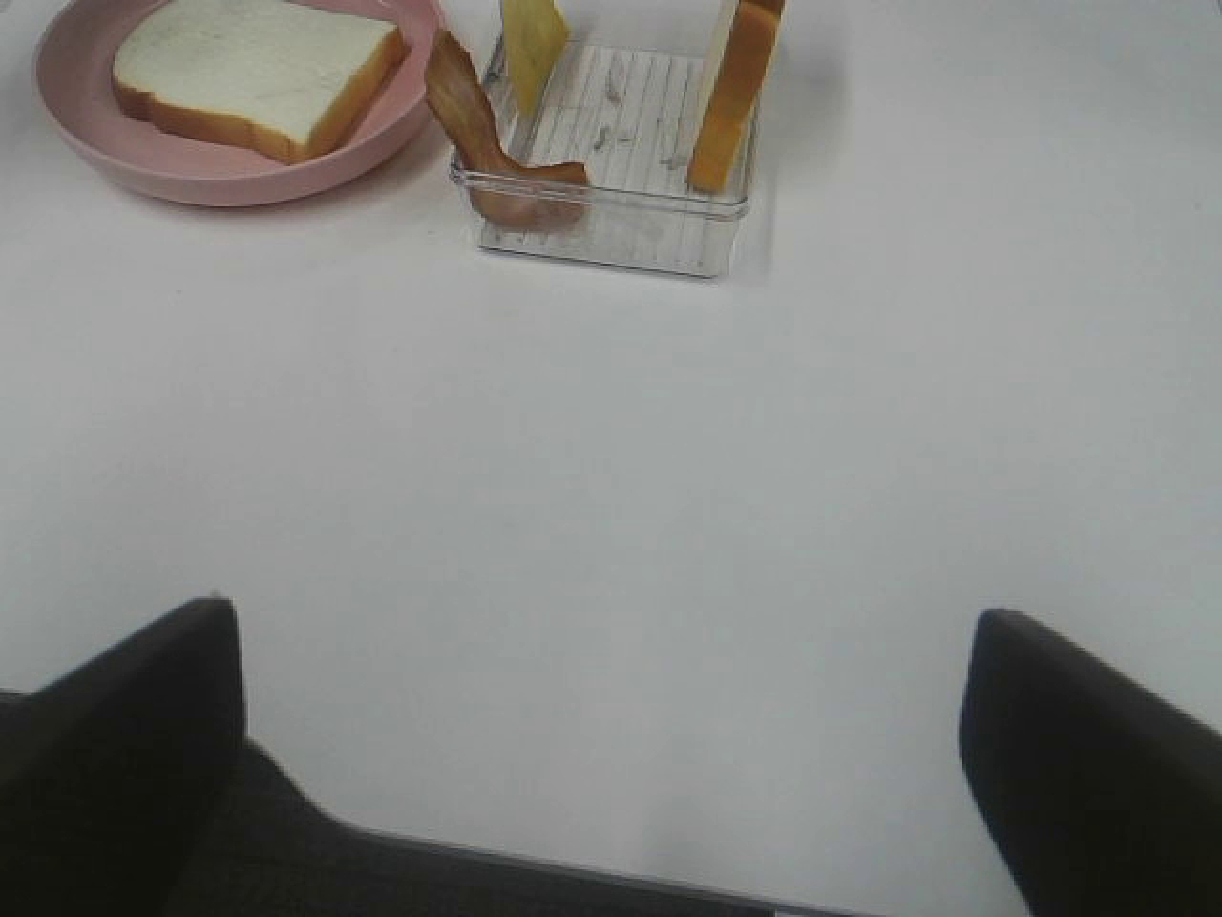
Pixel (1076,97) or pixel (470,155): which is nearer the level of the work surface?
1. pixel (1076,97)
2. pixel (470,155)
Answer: 1
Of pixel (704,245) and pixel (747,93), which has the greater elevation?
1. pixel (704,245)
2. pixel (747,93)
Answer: 2
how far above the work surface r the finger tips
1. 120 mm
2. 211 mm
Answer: 2
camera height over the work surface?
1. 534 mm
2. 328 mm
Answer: 2
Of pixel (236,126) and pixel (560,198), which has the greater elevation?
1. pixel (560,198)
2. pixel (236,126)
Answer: 1
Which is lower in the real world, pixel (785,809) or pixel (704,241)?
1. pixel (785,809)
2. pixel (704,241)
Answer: 1
